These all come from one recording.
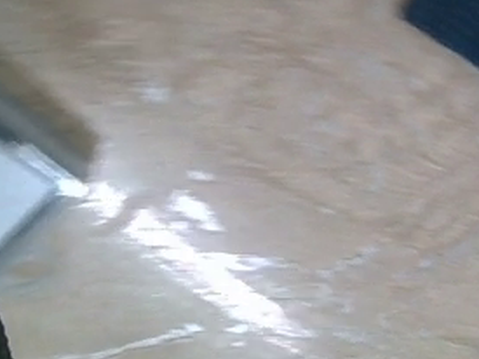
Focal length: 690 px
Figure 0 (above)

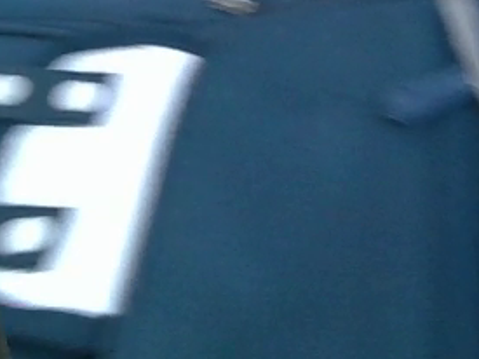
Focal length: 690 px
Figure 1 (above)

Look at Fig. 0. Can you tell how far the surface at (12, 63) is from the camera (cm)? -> The z-distance from the camera to the surface at (12, 63) is 14.0 cm.
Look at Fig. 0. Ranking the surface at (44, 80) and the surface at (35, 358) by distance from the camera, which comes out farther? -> In terms of distance to the camera, between the surface at (44, 80) and the surface at (35, 358) the larger belongs to the surface at (35, 358).
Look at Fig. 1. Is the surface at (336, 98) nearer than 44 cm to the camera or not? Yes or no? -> yes
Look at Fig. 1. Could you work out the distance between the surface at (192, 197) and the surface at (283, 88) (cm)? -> The 3D distance between the surface at (192, 197) and the surface at (283, 88) comes to 5.5 cm.
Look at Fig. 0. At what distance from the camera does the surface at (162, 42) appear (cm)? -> The z-distance from the camera to the surface at (162, 42) is 14.0 cm.
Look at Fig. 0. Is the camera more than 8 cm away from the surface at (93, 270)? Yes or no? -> yes
